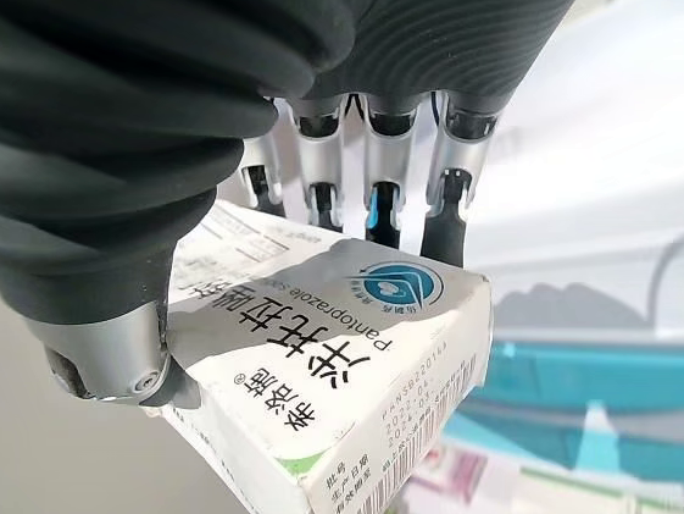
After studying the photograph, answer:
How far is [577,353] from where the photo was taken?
0.834ft

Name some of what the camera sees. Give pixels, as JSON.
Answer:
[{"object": "white medicine box", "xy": [337, 397]}]

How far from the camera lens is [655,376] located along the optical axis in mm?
224

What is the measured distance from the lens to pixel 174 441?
0.62 metres

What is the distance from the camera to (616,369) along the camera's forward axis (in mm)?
239
